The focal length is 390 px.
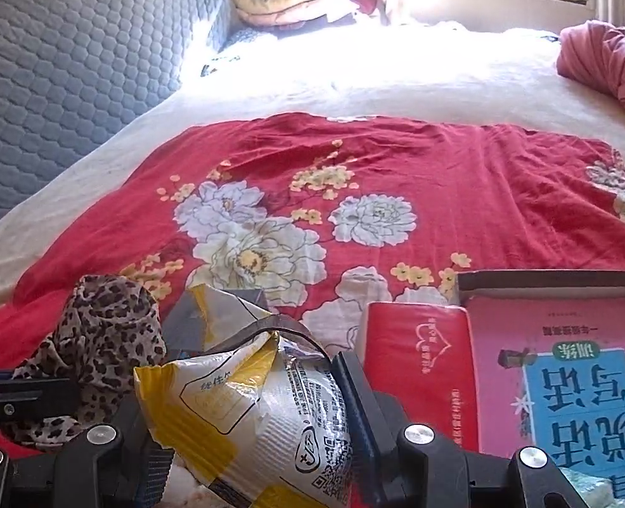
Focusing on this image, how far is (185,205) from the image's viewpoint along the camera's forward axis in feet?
1.79

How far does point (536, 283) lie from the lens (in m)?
0.32

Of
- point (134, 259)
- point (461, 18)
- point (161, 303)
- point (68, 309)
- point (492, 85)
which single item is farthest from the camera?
point (461, 18)

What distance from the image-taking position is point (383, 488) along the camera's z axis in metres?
0.07

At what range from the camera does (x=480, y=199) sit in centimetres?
46.5

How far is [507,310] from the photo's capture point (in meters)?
0.32

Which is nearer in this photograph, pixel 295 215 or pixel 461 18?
pixel 295 215

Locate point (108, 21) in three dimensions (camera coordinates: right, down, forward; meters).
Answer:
(-0.569, -0.685, 0.875)

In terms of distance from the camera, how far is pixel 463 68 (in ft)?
3.16

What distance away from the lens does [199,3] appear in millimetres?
1312

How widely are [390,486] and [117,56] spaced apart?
3.920 feet

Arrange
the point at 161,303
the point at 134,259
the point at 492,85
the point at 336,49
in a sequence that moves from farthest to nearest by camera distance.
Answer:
the point at 336,49, the point at 492,85, the point at 134,259, the point at 161,303

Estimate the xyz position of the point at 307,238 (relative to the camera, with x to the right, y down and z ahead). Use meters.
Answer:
(-0.005, -0.018, 0.449)

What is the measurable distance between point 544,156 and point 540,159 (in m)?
0.01

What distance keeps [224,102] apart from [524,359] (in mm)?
881

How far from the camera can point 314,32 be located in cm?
157.9

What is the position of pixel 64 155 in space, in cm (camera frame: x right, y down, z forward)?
(-57.2, -23.5, 76.3)

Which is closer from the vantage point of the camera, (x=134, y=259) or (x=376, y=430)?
(x=376, y=430)

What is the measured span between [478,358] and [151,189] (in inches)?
20.70

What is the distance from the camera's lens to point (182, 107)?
94.7 centimetres

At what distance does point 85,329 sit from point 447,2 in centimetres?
300.0

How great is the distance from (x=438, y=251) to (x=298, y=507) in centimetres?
35.8

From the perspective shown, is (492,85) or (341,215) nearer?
(341,215)
